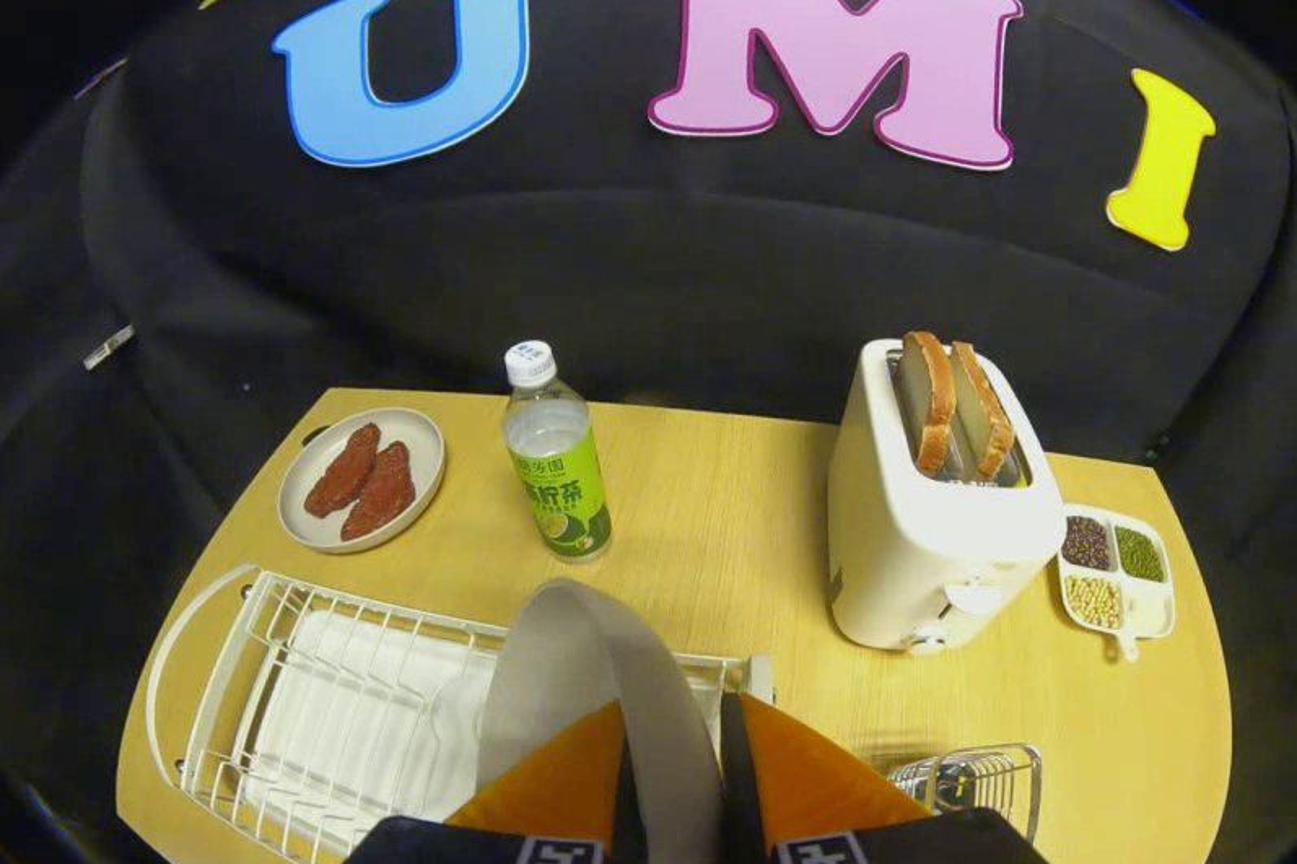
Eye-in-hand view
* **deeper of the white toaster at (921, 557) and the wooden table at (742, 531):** wooden table
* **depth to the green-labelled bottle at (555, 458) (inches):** 12.8
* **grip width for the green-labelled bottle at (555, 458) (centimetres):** 5.4
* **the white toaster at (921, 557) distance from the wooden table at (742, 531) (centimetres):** 20.2
